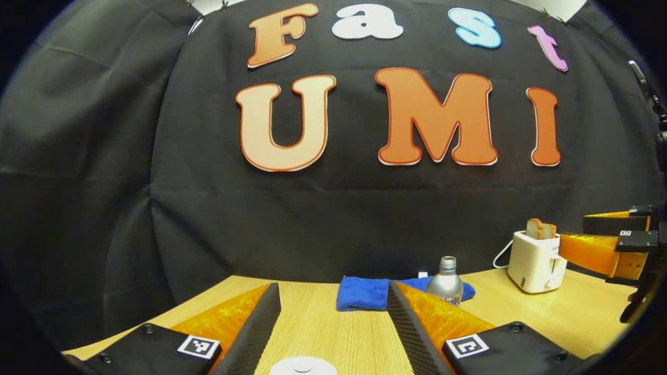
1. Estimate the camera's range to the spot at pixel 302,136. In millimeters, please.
640 mm
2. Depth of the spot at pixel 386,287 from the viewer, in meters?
0.544 m
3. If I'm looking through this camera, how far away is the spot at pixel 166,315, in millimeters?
345 mm
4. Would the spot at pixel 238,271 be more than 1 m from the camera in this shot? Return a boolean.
false
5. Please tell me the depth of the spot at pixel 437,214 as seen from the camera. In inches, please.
23.9 in
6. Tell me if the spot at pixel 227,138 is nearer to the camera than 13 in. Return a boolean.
false
